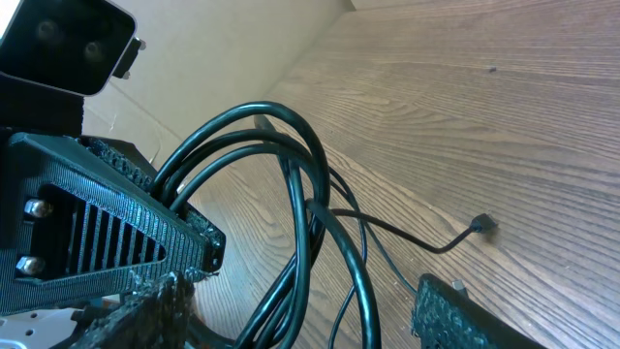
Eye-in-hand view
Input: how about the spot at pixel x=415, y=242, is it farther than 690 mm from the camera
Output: No.
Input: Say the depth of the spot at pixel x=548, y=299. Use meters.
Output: Approx. 0.250 m.
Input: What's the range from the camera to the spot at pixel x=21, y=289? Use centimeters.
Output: Approx. 10.9 cm.
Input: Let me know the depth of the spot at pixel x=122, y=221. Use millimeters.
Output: Approx. 112 mm.
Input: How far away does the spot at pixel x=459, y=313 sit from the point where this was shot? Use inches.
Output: Approx. 2.8 in.
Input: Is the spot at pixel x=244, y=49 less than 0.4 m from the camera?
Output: No.
